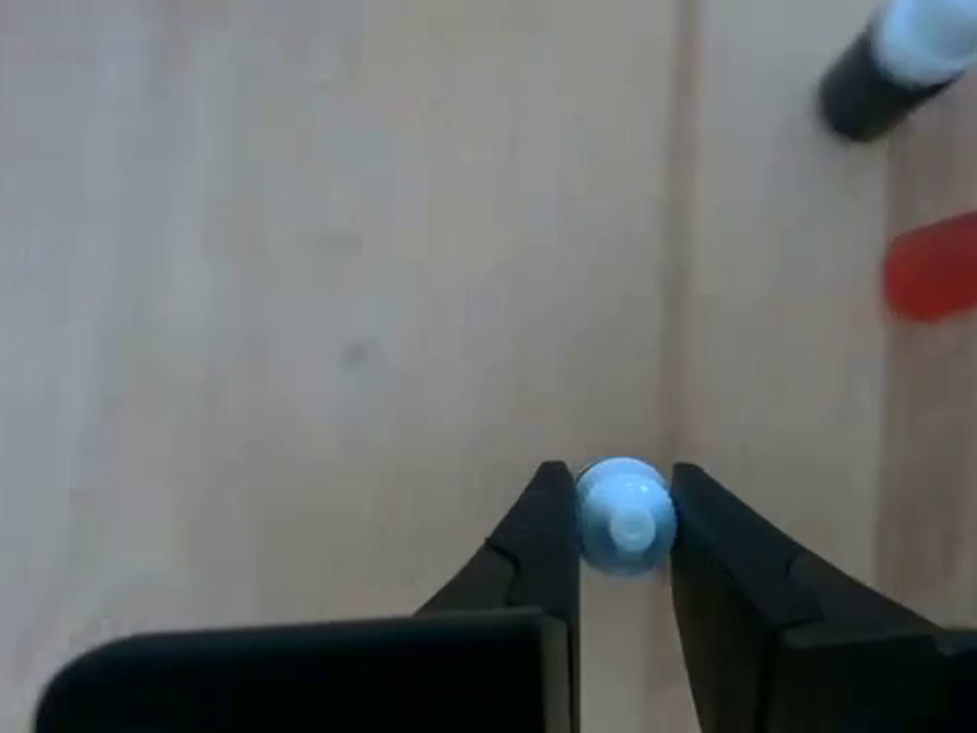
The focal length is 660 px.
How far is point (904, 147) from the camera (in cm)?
13.9
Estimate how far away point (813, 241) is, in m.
0.14
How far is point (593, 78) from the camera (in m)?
0.14
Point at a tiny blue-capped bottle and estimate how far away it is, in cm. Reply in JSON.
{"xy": [617, 508], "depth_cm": 9.1}
